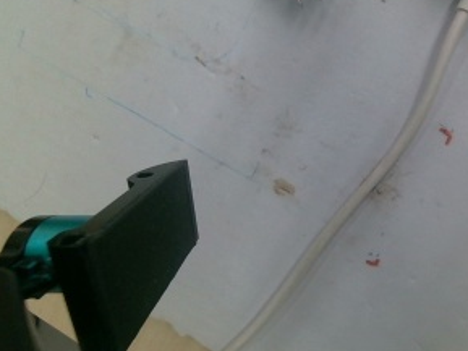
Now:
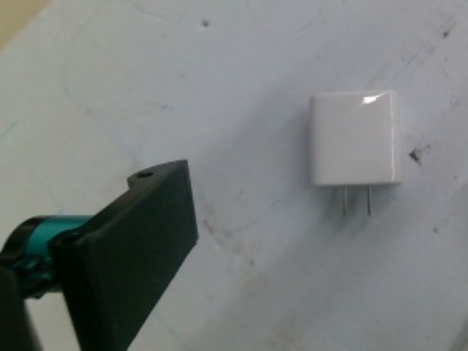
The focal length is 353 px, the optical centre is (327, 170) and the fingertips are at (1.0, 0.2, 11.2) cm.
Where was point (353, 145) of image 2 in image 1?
out of view
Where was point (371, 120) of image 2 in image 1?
out of view
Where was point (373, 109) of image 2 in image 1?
out of view
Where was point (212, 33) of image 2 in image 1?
out of view
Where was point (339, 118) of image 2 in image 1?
out of view
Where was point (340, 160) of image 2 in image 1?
out of view
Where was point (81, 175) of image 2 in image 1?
[90, 54]
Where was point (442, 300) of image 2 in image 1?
[402, 56]
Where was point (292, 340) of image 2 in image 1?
[290, 127]
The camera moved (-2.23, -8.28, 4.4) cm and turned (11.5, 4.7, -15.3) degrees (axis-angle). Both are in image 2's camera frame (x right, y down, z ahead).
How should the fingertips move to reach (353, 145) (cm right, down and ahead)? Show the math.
Same point in image 1: out of view, so can't triangulate
Depth by eye ≈ 17.6 cm
Right of the camera = (x - centre x) · depth / focal length = (353 - 327) · 17.6 / 353 = 1.3 cm
Down from the camera = (y - centre y) · depth / focal length = (145 - 170) · 17.6 / 353 = -1.2 cm
From the fingertips = (right, down, depth) - fingertips = (1.3, -1.2, 17.6) - (1.0, 0.2, 11.2) = (0.3, -1.4, 6.4) cm
Between the fingers? no
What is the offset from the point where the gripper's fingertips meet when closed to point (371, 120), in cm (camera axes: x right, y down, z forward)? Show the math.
Same point in image 1: out of view, so can't triangulate
Depth by eye ≈ 17.7 cm
Right of the camera = (x - centre x) · depth / focal length = (371 - 327) · 17.7 / 353 = 2.2 cm
Down from the camera = (y - centre y) · depth / focal length = (120 - 170) · 17.7 / 353 = -2.5 cm
From the fingertips = (right, down, depth) - fingertips = (2.2, -2.5, 17.7) - (1.0, 0.2, 11.2) = (1.2, -2.7, 6.5) cm
Between the fingers? no
